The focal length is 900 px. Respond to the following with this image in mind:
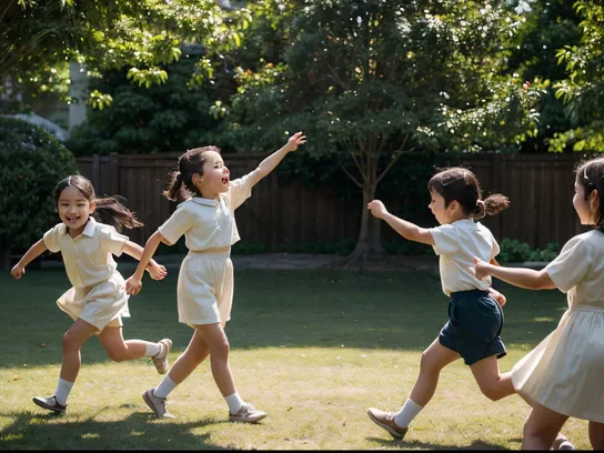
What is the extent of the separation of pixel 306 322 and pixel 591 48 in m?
5.99

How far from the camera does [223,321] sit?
5.40 metres

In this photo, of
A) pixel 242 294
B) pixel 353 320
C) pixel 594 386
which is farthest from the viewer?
pixel 242 294

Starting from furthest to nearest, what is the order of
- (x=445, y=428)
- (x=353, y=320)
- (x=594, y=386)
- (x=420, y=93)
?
(x=420, y=93) → (x=353, y=320) → (x=445, y=428) → (x=594, y=386)

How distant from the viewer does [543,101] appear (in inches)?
805

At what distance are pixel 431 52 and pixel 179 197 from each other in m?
9.42

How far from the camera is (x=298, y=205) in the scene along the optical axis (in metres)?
17.7

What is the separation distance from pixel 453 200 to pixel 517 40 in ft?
36.5

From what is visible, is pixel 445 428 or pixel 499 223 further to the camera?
pixel 499 223

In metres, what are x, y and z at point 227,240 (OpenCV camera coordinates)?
(-0.45, 0.08, 5.35)

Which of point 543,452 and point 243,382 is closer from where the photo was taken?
point 543,452

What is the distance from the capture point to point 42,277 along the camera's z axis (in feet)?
46.5

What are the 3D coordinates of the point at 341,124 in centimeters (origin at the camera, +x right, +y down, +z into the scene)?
(61, -158, 1392)

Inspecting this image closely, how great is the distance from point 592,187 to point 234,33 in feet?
22.6

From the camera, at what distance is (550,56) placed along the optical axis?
21.3m

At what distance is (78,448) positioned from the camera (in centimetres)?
456

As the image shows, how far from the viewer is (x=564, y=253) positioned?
424 cm

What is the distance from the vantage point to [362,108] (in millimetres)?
14353

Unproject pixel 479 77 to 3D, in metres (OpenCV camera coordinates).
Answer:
(2.89, -2.44, 14.67)

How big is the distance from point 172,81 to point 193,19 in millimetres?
11447

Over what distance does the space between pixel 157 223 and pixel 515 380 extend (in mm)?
13885

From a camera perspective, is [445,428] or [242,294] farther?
[242,294]

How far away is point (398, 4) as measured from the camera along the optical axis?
1421cm
